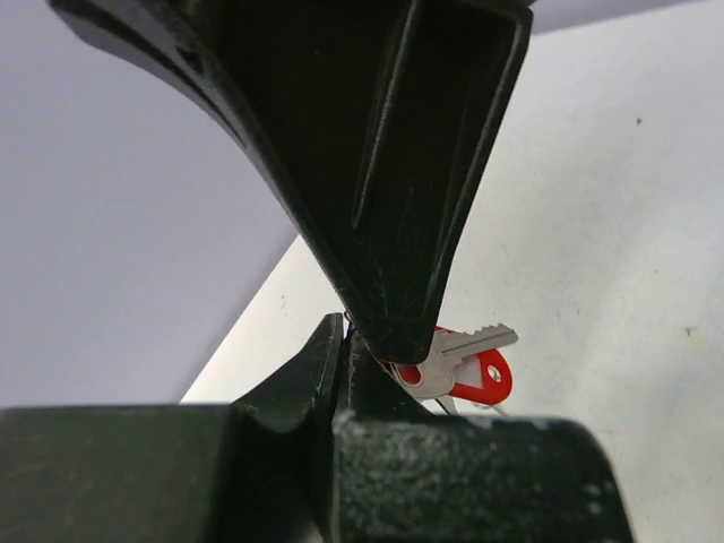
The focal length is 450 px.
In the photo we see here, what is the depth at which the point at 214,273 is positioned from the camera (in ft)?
2.424

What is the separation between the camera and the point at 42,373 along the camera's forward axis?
0.613 m

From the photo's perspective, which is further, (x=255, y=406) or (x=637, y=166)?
(x=637, y=166)

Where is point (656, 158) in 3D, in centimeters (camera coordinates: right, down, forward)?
(30.0, -11.9, 44.4)

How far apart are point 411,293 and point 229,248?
672 millimetres

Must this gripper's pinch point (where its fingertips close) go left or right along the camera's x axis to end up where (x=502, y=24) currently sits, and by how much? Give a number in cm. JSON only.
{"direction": "right", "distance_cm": 3.5}

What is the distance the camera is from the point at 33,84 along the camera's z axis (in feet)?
1.750

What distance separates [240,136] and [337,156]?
23 millimetres

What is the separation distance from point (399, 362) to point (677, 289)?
0.355 m

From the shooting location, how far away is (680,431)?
31.3 cm

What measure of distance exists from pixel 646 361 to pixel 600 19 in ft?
1.721

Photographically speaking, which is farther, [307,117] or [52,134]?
[52,134]

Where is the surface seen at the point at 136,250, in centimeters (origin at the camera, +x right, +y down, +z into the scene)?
(-33.0, -3.8, 65.4)

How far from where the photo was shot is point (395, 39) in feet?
0.307

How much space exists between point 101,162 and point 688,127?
69.9 centimetres

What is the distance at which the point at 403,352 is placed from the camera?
4.58 inches

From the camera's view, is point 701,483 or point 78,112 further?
point 78,112

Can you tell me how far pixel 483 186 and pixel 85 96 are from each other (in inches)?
20.77

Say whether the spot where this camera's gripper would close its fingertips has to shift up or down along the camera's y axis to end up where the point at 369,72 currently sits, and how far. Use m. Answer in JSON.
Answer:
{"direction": "up", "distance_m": 0.061}

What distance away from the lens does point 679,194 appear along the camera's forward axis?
0.410m

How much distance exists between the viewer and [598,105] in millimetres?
530

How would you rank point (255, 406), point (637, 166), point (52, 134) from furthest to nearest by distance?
point (52, 134)
point (637, 166)
point (255, 406)

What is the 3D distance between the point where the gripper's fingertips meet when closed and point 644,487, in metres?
0.290

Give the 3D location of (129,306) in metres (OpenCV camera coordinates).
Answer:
(-0.346, 0.044, 0.665)

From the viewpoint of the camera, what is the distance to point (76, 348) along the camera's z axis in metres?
0.633

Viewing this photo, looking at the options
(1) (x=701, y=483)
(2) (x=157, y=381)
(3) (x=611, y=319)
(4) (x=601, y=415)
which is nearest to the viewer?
(1) (x=701, y=483)

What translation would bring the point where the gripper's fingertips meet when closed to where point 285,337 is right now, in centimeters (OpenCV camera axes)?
(-10.4, 7.3, 50.4)
